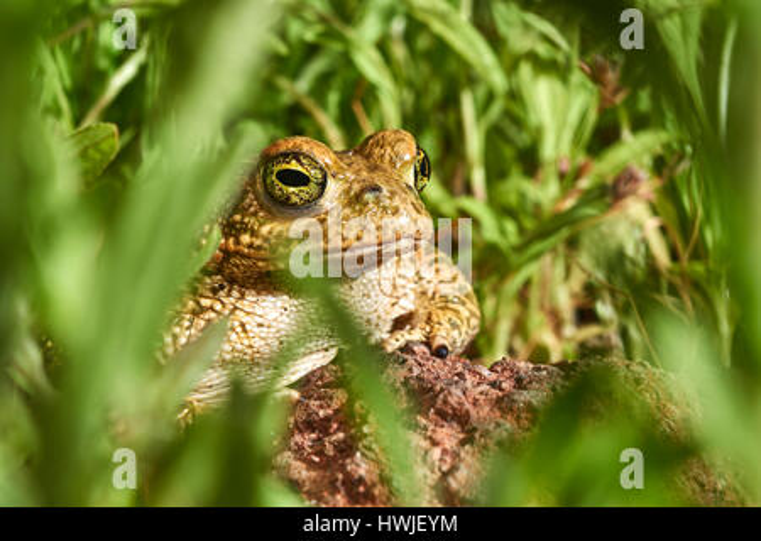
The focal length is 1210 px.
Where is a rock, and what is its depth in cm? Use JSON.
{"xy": [469, 425], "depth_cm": 16.8}
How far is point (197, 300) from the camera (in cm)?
21.0
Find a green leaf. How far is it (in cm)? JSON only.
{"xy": [95, 149], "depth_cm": 18.4}
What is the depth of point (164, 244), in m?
0.116
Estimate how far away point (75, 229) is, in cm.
14.2
